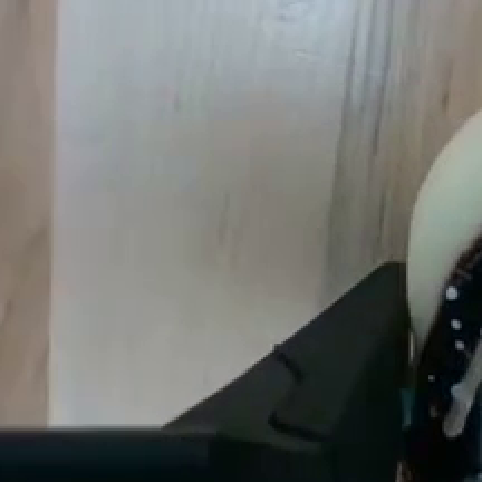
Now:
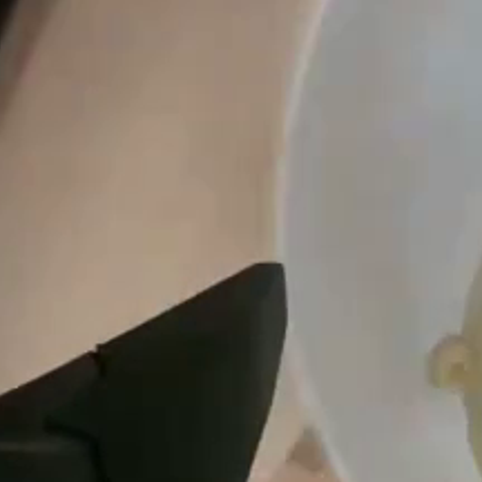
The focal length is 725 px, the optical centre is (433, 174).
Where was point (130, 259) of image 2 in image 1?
out of view
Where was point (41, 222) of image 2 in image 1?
out of view
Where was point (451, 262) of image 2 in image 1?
out of view
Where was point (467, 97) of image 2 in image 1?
out of view
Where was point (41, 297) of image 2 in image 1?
out of view
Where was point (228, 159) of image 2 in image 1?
out of view
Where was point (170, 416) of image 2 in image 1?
on the gripper
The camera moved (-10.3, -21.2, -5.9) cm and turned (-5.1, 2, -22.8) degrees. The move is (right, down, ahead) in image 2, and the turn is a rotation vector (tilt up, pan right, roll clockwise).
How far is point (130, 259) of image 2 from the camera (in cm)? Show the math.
In image 1: out of view, so can't triangulate
Estimated depth ≈ 13.7 cm
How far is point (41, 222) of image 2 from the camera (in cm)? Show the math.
In image 1: out of view, so can't triangulate
Estimated depth ≈ 13.7 cm
